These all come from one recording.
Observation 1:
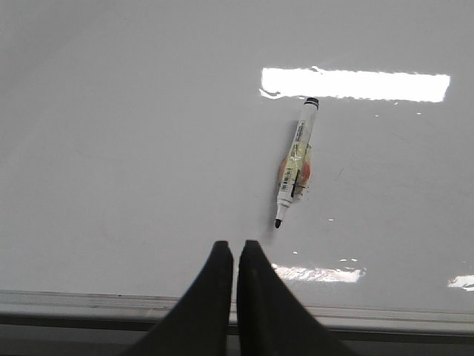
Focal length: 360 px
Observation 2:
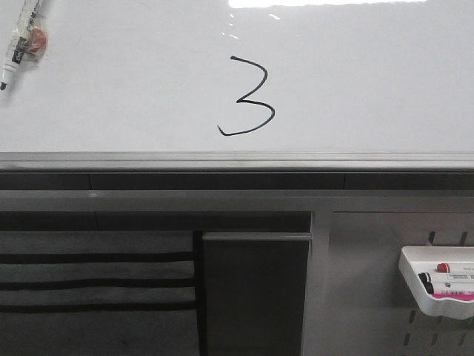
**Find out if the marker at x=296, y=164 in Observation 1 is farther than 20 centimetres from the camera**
Yes

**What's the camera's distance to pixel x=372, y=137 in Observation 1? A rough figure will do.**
Approx. 39 centimetres

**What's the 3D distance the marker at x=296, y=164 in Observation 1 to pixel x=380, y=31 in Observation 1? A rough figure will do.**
Approx. 21 centimetres

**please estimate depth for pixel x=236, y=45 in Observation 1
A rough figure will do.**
Approx. 42 centimetres

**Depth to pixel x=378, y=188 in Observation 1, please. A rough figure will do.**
Approx. 37 centimetres

